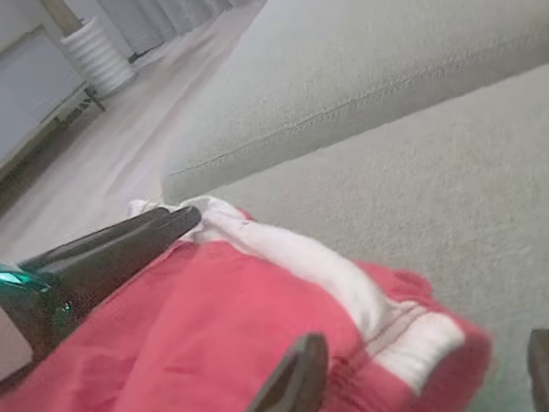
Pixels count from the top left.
<question>Figure out whether the point at 359,202 or the point at 460,71 is nearer the camera.</question>
<answer>The point at 359,202</answer>
<question>Would you say the point at 52,341 is behind the point at 301,89, depth-wise, from the camera's view? Write 1 for yes and 0 for no.</question>
<answer>0</answer>
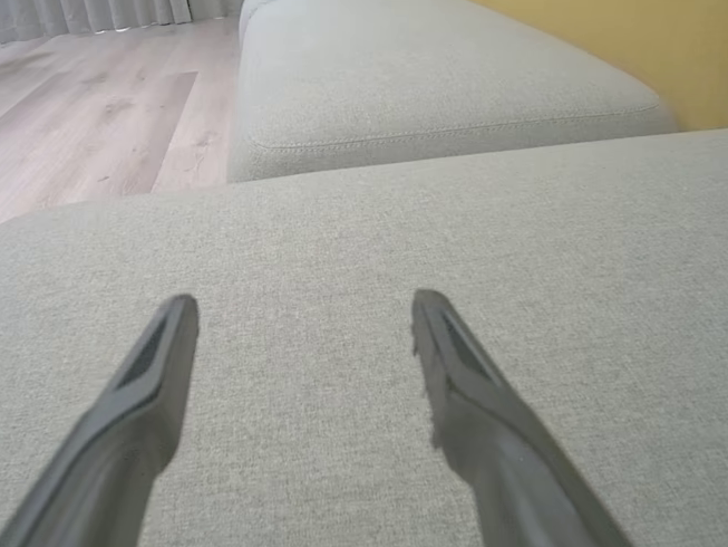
<question>Figure out whether the point at 460,87 or the point at 59,78 is nearer the camera.</question>
<answer>The point at 460,87</answer>
<question>Would you say the point at 164,415 is behind the point at 629,412, depth-wise, from the camera's view? Write 1 for yes and 0 for no.</question>
<answer>0</answer>
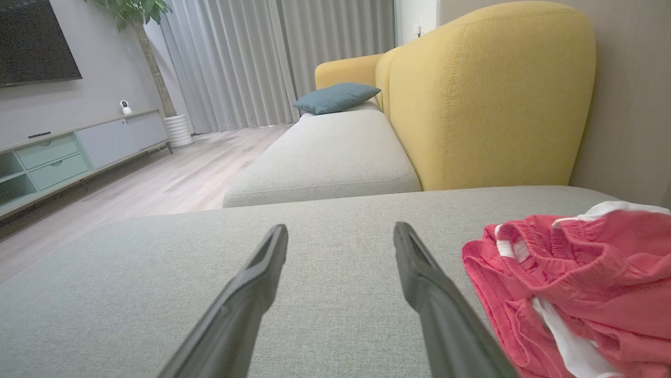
<question>Figure out whether the point at 123,242 or the point at 336,45 is nearer the camera.</question>
<answer>The point at 123,242</answer>
<question>Would you say the point at 505,33 is behind the point at 203,146, depth-wise, from the camera's view? Write 1 for yes and 0 for no.</question>
<answer>0</answer>
